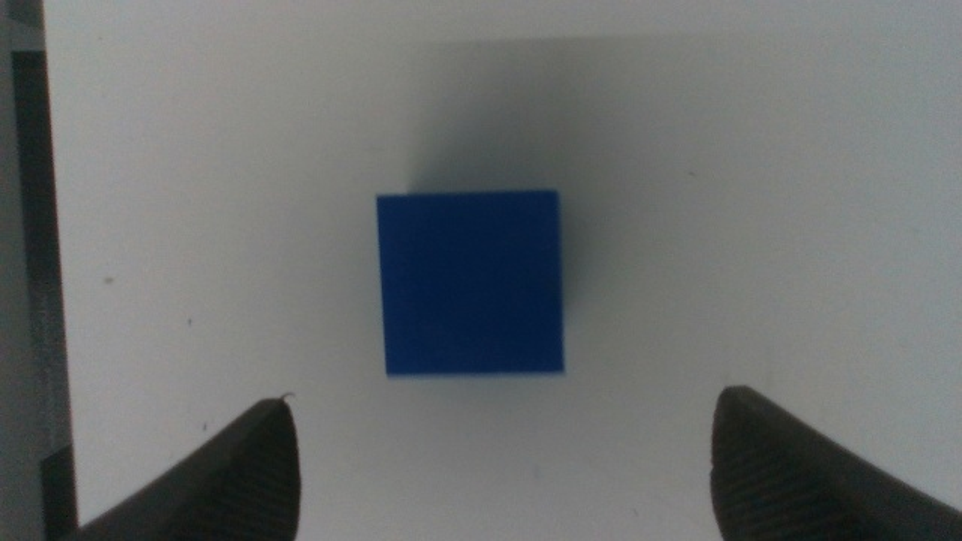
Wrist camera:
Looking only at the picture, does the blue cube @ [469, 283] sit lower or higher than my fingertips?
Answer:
higher
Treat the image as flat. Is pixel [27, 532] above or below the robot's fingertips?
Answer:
below
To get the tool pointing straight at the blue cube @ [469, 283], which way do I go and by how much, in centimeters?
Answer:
0.7 centimetres to the left, 0.2 centimetres up
